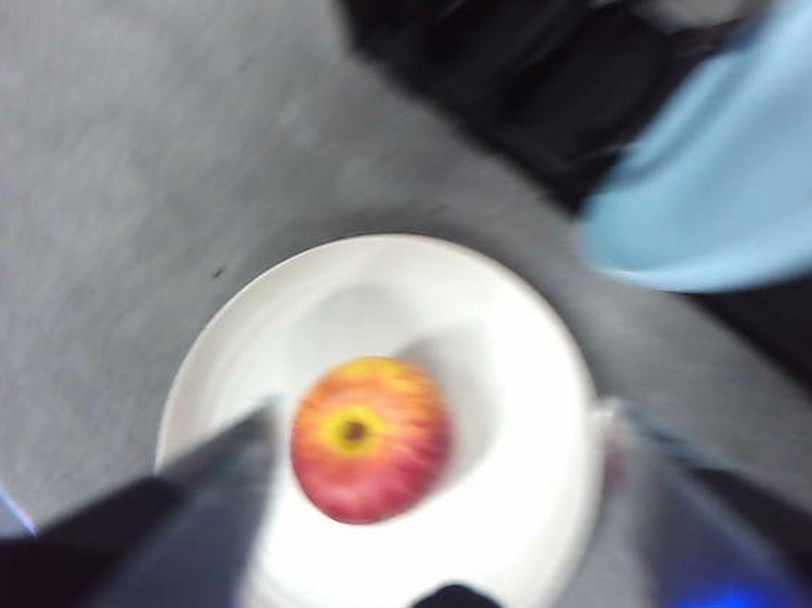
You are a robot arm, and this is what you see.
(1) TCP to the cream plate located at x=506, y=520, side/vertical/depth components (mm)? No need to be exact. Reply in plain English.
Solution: Reaching the cream plate means the fingers travel 29 mm right, 139 mm down and 131 mm forward.
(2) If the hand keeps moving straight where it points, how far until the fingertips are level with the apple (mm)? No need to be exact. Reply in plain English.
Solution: Projected onto the approach axis, the distance from the fingertips to the apple comes to 106 mm.
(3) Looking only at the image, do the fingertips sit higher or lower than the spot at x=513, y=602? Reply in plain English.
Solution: In the image, the fingertips appear higher than the spot at x=513, y=602.
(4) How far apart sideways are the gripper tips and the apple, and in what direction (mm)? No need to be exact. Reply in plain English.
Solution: The off-center distance of the apple from the gripper centerline is 29 mm left.
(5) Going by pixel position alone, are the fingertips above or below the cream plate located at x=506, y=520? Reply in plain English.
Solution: The fingertips appear above the cream plate located at x=506, y=520 in the image.
